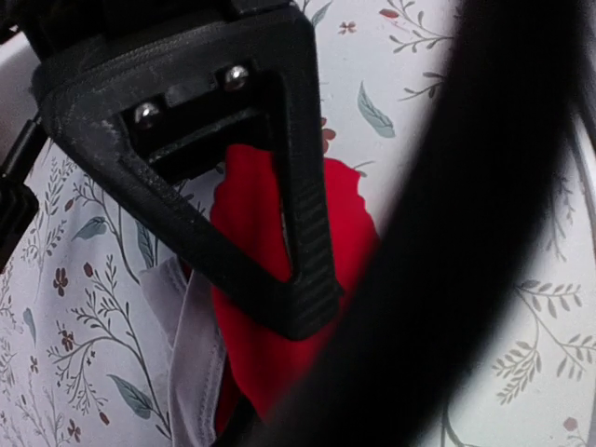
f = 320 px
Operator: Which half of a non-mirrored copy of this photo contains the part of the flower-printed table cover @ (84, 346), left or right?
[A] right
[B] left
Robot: B
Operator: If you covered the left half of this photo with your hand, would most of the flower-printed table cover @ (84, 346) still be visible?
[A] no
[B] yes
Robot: A
